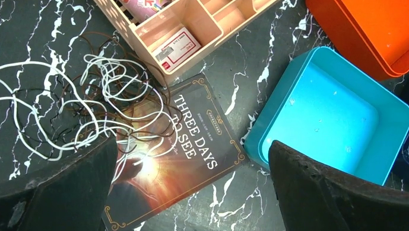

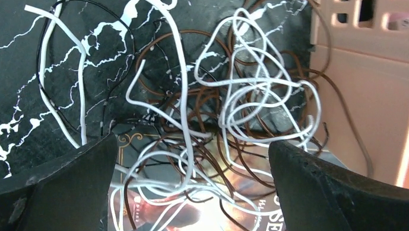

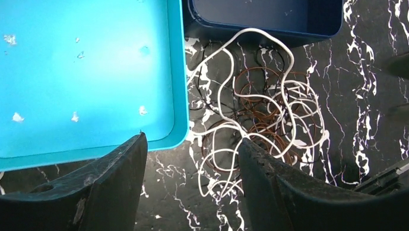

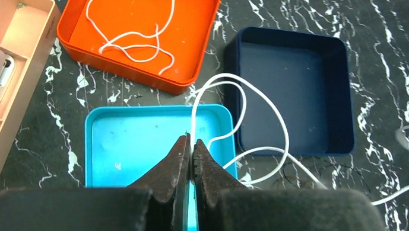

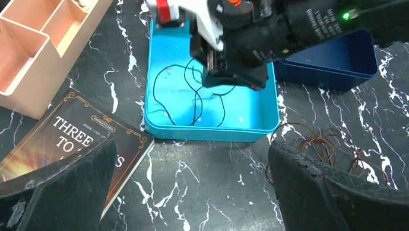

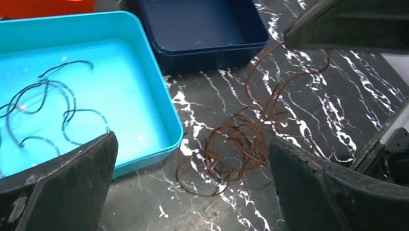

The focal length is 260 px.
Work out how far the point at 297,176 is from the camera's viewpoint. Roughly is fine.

11 cm

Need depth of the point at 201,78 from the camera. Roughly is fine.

39 cm

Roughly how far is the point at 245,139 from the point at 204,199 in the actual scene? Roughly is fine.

11 cm

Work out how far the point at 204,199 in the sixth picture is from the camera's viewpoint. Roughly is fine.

32 cm

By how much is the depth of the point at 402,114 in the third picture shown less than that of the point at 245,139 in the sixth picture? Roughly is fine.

20 cm

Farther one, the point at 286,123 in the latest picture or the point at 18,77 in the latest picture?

the point at 286,123 in the latest picture

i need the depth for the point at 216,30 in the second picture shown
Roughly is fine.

17 cm

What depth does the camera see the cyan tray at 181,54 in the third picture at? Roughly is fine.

23 cm

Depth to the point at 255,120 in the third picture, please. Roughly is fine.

33 cm

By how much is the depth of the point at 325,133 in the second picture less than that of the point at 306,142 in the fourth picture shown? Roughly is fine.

26 cm

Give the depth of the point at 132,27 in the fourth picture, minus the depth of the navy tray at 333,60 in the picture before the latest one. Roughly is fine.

-11 cm

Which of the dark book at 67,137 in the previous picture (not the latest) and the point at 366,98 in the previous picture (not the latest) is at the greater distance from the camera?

the point at 366,98 in the previous picture (not the latest)

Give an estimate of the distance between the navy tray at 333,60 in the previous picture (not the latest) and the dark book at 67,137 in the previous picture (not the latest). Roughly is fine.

47 cm

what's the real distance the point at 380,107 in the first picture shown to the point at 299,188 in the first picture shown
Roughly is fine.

40 cm

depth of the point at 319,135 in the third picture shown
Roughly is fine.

37 cm

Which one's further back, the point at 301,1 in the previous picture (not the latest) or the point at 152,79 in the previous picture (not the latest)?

the point at 152,79 in the previous picture (not the latest)

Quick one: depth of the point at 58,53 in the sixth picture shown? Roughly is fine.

32 cm

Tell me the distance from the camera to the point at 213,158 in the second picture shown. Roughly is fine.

19 cm

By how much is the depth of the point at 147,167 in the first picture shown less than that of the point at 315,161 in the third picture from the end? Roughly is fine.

9 cm

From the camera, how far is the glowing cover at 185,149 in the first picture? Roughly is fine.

35 cm

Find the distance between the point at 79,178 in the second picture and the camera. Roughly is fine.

10 cm

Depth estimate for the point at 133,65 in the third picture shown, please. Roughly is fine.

27 cm

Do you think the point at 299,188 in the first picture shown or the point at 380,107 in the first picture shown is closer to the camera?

the point at 299,188 in the first picture shown

